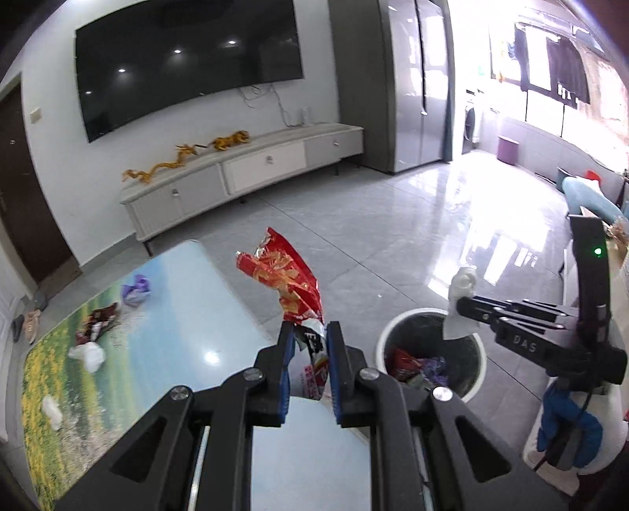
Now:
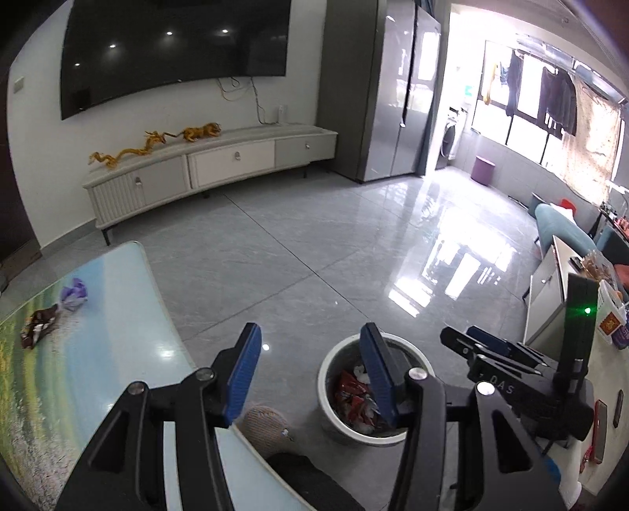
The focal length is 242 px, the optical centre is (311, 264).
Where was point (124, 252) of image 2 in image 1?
[182, 249]
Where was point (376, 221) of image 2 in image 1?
[412, 209]
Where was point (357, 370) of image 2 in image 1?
[410, 346]
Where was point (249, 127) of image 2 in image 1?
[276, 131]
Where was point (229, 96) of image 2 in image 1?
[252, 104]
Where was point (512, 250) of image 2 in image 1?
[547, 229]
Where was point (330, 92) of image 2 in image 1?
[349, 88]
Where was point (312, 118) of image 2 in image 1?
[336, 116]
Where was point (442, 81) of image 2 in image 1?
[453, 64]
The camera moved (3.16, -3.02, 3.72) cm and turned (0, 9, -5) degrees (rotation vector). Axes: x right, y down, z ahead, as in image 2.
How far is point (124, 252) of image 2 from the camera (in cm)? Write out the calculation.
Match in image 1: (182, 249)
Lens distortion: too large to triangulate
Depth ≈ 34.9 cm
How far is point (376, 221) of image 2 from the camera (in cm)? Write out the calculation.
Match in image 1: (412, 209)
Lens distortion: too large to triangulate
Depth ≈ 144.1 cm
